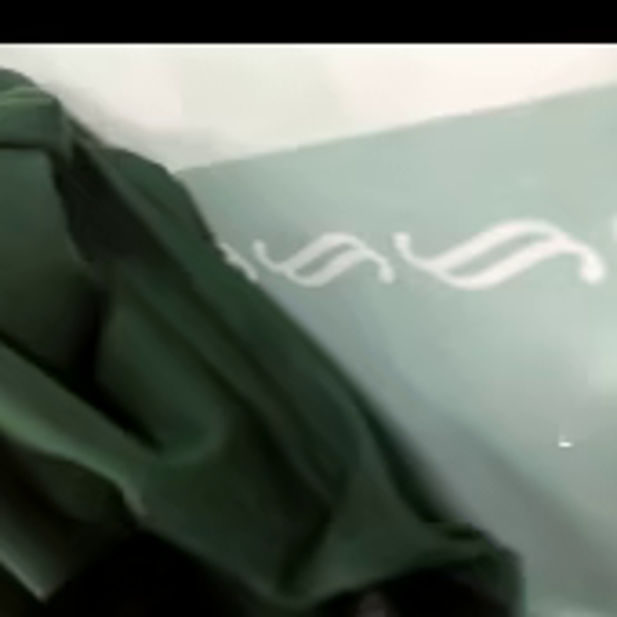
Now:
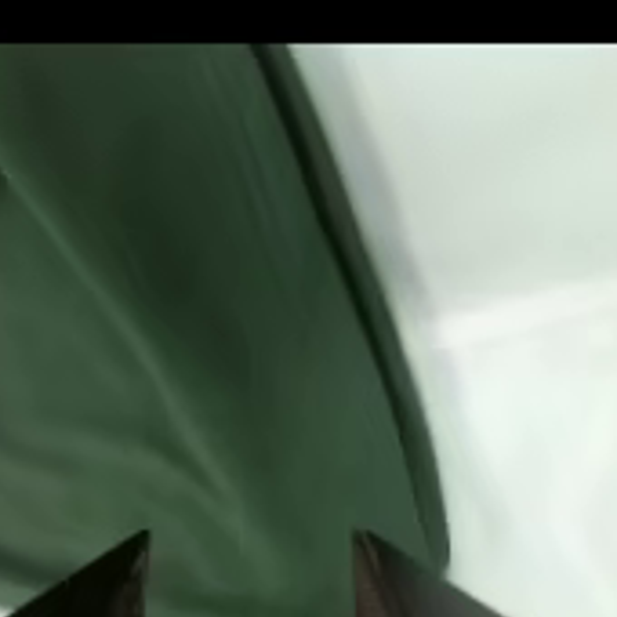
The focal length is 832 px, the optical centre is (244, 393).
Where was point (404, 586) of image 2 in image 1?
on the gripper
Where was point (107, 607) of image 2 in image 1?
on the gripper
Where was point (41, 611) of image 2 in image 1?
on the gripper
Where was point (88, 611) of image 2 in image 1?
on the gripper
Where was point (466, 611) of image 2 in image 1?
on the gripper
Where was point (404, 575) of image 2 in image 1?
on the gripper
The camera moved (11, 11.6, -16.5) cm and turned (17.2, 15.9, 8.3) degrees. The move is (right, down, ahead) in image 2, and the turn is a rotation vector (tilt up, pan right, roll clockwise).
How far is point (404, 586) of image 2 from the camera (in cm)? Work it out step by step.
Match in image 1: it moves with the camera, so can't triangulate
Depth ≈ 16.0 cm
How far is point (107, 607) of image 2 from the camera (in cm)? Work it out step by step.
Match in image 1: it moves with the camera, so can't triangulate
Depth ≈ 15.1 cm
